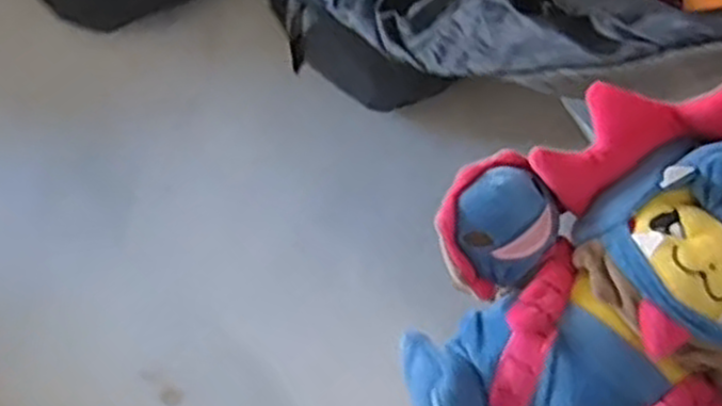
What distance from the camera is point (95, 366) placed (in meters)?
1.463

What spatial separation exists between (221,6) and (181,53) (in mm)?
114

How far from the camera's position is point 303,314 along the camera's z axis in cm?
151.3

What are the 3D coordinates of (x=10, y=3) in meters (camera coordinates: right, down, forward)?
(-0.636, -0.367, 1.651)

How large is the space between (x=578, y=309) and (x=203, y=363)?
1212 mm

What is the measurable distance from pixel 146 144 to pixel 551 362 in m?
1.338

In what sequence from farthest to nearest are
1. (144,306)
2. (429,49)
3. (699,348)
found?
(144,306) → (429,49) → (699,348)

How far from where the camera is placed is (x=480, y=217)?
0.343m

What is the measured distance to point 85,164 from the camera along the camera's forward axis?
5.159 ft

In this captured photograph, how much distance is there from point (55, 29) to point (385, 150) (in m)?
0.649

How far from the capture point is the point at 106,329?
1.468 meters

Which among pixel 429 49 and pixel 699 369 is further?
pixel 429 49

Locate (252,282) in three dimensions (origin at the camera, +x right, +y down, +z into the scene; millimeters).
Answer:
(-184, 140, 1514)

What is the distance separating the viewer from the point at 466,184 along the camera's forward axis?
351 mm

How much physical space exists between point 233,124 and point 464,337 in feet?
4.153

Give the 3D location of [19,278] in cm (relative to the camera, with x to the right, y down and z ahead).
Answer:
(-57.4, 12.9, 152.8)

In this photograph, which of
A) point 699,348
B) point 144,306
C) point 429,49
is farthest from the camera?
point 144,306

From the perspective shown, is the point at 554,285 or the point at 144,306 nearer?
the point at 554,285

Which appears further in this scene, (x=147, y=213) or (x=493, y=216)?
(x=147, y=213)

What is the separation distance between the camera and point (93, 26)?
162.9 cm

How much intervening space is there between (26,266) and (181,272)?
10.47 inches

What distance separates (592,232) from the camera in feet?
1.131

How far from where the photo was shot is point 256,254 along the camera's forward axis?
5.014ft
